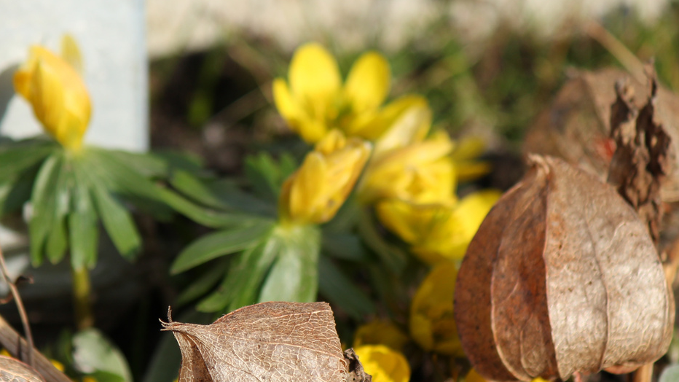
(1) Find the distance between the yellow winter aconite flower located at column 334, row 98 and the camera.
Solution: 34.9 cm.
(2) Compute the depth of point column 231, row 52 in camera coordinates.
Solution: 46.1 cm.
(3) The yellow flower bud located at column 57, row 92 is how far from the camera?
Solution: 30.4 cm.
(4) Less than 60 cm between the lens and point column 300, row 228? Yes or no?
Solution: Yes.
